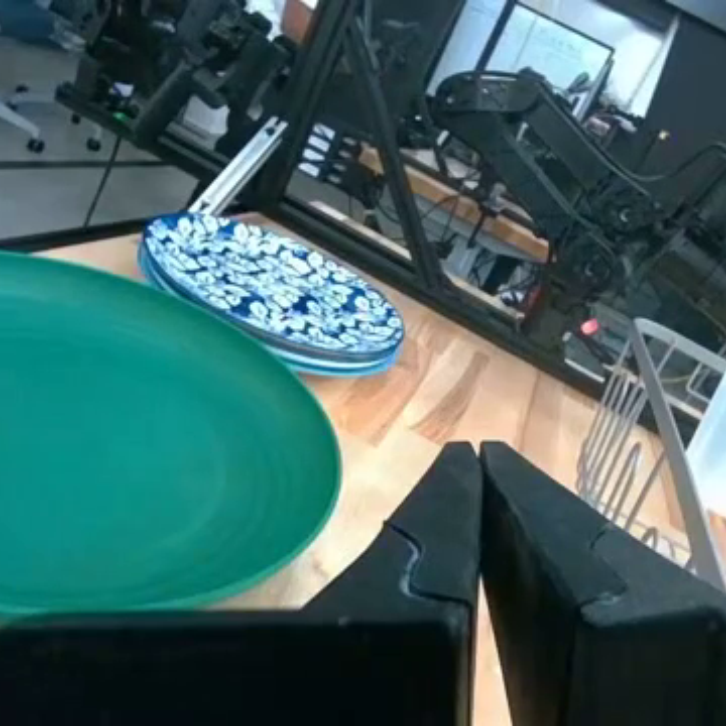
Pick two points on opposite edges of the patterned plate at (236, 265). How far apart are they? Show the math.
Real size ≈ 20.6 cm
Edge pixels: (146, 229), (397, 343)
Size in the image = √((397 - 146)² + (343 - 229)²) = 276 px
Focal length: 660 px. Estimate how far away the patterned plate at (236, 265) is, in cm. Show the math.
Distance = focal length × real size / size in the image = 660 × 20.6 / 276 = 49.3 cm
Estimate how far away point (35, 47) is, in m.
3.225
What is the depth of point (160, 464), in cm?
32.1
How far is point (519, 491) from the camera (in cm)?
8.5
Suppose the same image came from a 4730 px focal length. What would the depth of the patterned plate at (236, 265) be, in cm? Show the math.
Distance = focal length × real size / size in the image = 4730 × 20.6 / 276 = 353.0 cm
